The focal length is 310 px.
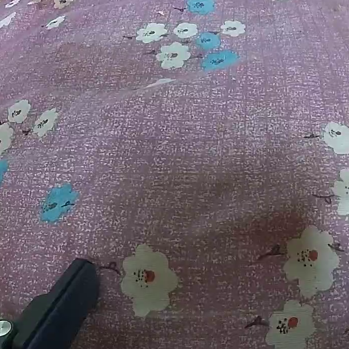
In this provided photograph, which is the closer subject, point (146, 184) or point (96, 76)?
point (146, 184)

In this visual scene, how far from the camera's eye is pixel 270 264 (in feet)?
0.362

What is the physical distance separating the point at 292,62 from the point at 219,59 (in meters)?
0.045

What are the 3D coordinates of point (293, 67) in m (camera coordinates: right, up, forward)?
(0.070, 0.066, 0.169)

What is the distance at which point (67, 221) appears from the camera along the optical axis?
0.133 meters

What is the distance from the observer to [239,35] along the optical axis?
194 millimetres

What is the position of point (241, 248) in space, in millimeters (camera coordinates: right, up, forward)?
(26, -29, 116)

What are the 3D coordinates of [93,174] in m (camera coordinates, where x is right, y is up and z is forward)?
(-0.039, 0.000, 0.145)

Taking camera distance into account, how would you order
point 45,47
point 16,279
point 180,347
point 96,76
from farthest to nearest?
point 45,47 → point 96,76 → point 16,279 → point 180,347

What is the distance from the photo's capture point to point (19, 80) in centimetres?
20.1

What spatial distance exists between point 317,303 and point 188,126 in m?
0.101

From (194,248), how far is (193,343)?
37mm

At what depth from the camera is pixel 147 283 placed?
0.114m

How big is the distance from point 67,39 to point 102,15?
4.0 centimetres

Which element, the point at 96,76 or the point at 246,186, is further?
the point at 96,76

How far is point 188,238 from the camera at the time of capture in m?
0.121

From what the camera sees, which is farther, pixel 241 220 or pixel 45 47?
pixel 45 47

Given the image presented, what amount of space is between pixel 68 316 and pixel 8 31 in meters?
0.284

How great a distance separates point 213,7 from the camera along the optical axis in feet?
0.727

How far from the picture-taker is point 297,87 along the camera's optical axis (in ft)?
0.523

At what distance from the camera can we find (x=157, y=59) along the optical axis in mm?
189

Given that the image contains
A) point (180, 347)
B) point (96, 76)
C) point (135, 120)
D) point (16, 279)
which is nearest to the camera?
point (180, 347)

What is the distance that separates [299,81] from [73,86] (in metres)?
0.139
